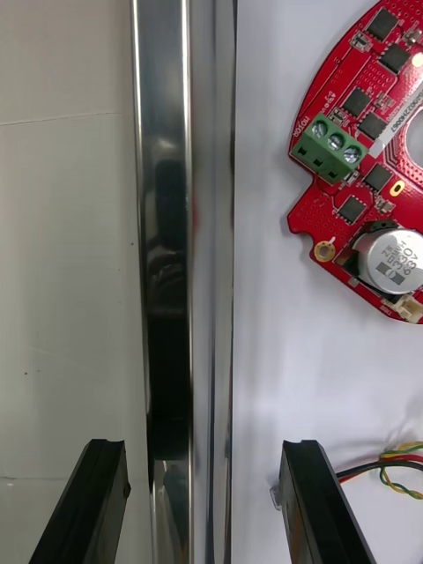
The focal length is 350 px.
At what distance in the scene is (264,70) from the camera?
89 mm

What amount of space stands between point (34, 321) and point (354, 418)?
4.40 inches

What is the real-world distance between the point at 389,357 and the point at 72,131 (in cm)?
11.8

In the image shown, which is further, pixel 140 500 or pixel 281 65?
pixel 140 500

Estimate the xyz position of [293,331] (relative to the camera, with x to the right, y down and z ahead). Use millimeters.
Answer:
(28, 16, 109)

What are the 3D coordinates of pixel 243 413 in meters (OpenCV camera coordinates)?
(0.013, 0.045, 0.118)

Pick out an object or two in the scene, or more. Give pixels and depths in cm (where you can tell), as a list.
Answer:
- round red circuit board (370, 159)
- metal tray (166, 265): 7.3 cm
- table (62, 220): 10.2 cm

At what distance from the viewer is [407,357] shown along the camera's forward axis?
11.2 cm

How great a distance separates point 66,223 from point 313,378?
0.301ft

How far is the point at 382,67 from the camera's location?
0.086 metres

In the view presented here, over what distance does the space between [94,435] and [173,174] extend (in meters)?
0.099

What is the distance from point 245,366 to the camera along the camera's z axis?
0.113 metres

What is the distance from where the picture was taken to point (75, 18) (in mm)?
88

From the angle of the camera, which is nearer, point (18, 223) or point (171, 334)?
point (171, 334)

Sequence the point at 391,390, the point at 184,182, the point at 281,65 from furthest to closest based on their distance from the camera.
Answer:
1. the point at 391,390
2. the point at 281,65
3. the point at 184,182

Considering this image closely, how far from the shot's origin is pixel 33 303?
0.110 m

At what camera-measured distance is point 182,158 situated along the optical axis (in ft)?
0.220

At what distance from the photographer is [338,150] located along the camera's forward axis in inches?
3.10
